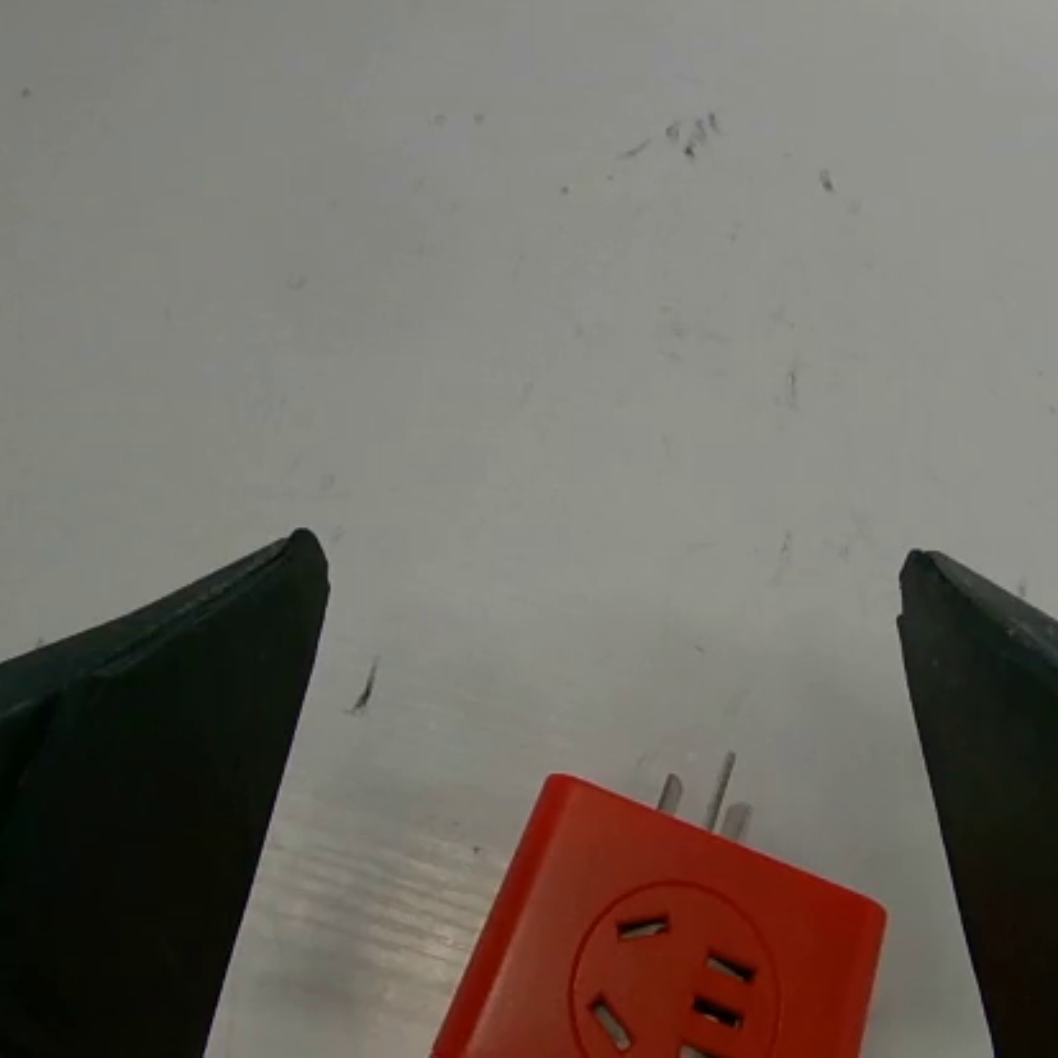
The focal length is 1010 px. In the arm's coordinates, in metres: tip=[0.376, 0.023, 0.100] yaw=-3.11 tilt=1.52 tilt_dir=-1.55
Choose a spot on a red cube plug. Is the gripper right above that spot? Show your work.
Red cube plug: pixel (644, 936)
Going straight down, the gripper lands at: (553, 766)
Offset right in the image: about 0.012 m
Offset up in the image: about -0.043 m
Image right, in the arm's axes = (cos(yaw), sin(yaw)) = (cos(-3.11), sin(-3.11)) = (-1.000, -0.032)
Image up, in the arm's axes = (-sin(yaw), cos(yaw)) = (0.032, -1.000)
Move = offset right * image right + offset up * image up = 0.012 * (-1.000, -0.032) + (-0.043) * (0.032, -1.000) = (-0.013, 0.043) m
New position = tip + move = (0.376, 0.023) + (-0.013, 0.043) = (0.363, 0.066) m
Distance to move = sqrt((-0.013)^2 + 0.043^2) = 0.045 m
Lined up (within 0.02 m)? 0.045 >= 0.02, so no
